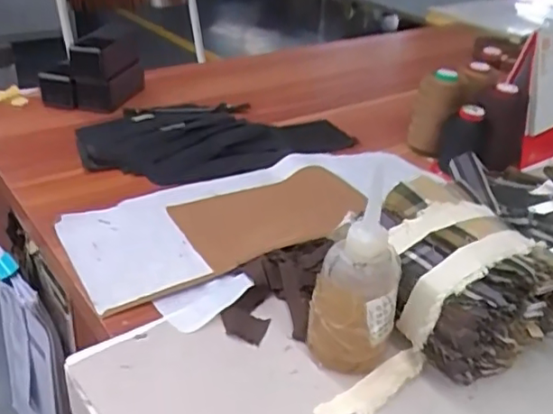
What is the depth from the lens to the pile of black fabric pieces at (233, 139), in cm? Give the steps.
Edges: (80, 159), (348, 134)
Physical size across the line of sight ≈ 38.3 cm
Apparent size = √((348 − 80)² + (159 − 134)²) = 269 px
Focal length ≈ 590 px
Depth = focal length × physical size / apparent size = 590 × 38.3 / 269 = 84.0 cm
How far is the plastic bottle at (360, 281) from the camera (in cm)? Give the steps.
Edges: (379, 165), (343, 372)
Physical size across the line of sight ≈ 16.1 cm
Apparent size = √((379 − 343)² + (372 − 165)²) = 210 px
Depth = focal length × physical size / apparent size = 590 × 16.1 / 210 = 45.2 cm
